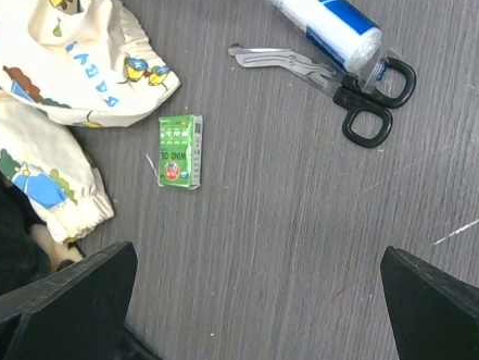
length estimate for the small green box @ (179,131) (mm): 58
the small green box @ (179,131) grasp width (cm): 3.5
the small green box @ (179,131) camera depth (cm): 34.8
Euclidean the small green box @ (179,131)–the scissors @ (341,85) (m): 0.134
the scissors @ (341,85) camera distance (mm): 305
